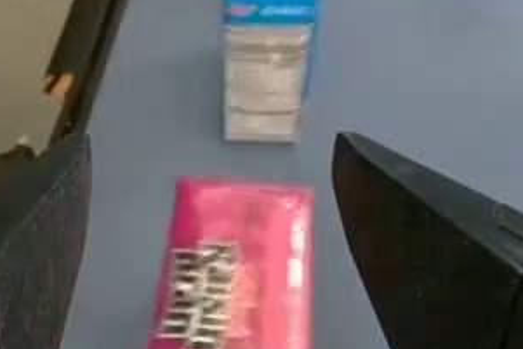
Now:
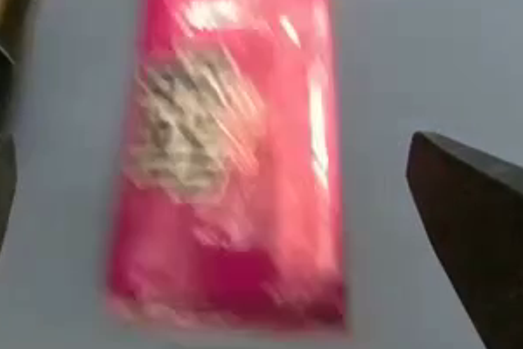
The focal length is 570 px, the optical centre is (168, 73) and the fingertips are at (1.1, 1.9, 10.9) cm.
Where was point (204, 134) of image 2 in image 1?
[213, 305]
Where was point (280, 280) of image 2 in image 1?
out of view
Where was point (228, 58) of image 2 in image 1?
[236, 248]
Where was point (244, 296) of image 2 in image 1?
out of view
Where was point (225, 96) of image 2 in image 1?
[231, 276]
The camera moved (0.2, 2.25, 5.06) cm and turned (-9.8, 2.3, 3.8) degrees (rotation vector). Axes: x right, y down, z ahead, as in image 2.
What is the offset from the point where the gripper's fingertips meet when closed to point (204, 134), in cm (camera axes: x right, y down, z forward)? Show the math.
Match in image 1: (213, 305)
Lens distortion: small
Corrected for the turn = (213, 305) rotated by (9.8, -2.3, -3.8) degrees = (200, 195)
Disparity in y = 195 − 134 = 61 px
Pixels from centre = 195 − 73 = 122 px
Depth = (focal length × move down − pixels from centre × move ahead) ÷ disparity = (570 × 2.25 − 122 × 5.06) ÷ 61 = (1282.5 − 617.32) ÷ 61 = 665.18 ÷ 61 = 10.9 cm
Right of the camera = (x − centre x) × depth ÷ focal length = (204 − 168) × 10.9 ÷ 570 = 0.7 cm
Down from the camera = (y − centre y) × depth ÷ focal length = (134 − 73) × 10.9 ÷ 570 = 1.2 cm
Offset = (right, down, depth) − fingertips = (0.7, 1.2, 10.9) − (1.1, 1.9, 10.9) = (-0.4, -0.7, 0.0) cm
If I closed now, would that point be between the fingertips? yes
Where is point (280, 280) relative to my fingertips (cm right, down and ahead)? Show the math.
Match in image 1: out of view, so can't triangulate
Estimated depth ≈ 9.6 cm
Right of the camera = (x − centre x) × depth ÷ focal length = (280 − 168) × 9.6 ÷ 570 = 1.9 cm
Down from the camera = (y − centre y) × depth ÷ focal length = (280 − 73) × 9.6 ÷ 570 = 3.5 cm
Offset = (right, down, depth) − fingertips = (1.9, 3.5, 9.6) − (1.1, 1.9, 10.9) = (0.8, 1.6, -1.3) cm
If I closed now, would that point be between the fingertips? maybe
